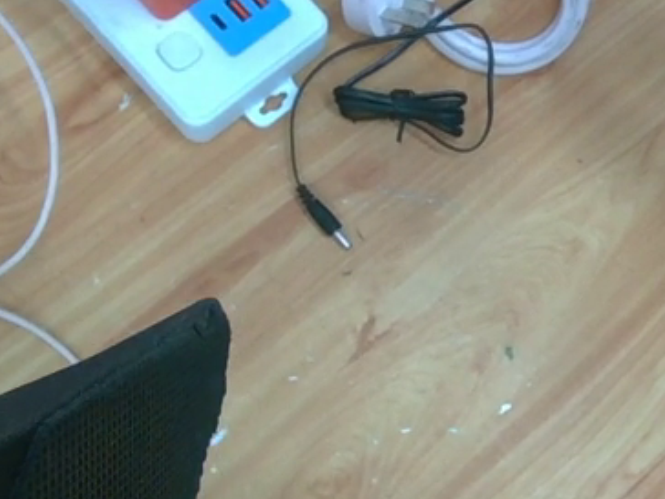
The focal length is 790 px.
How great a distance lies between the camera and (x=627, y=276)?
0.373m

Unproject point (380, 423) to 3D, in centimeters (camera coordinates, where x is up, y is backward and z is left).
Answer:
(-7.6, -35.2, -2.3)

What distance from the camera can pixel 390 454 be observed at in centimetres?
35.0

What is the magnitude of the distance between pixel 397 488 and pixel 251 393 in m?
0.076

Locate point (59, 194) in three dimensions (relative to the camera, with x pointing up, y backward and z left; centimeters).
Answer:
(2.4, -35.8, 11.4)

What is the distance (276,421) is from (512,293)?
0.121 meters

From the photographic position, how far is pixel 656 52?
1.297ft

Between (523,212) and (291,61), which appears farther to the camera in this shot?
(523,212)

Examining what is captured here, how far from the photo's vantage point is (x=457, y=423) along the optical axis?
35.4 cm

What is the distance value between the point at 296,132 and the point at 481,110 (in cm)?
9.0

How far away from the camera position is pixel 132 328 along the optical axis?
351mm

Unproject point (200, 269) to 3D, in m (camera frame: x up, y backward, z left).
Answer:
(-0.008, -0.357, 0.056)

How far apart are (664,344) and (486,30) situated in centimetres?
18.0

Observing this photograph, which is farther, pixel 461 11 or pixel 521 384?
pixel 461 11

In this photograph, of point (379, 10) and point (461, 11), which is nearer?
point (379, 10)

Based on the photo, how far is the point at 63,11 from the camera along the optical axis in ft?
1.220

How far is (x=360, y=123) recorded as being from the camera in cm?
37.4

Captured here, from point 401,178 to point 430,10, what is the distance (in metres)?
0.080

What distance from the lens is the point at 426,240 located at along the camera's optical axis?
368mm

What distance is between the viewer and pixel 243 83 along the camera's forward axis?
34.2 centimetres

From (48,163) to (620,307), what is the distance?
0.268 meters
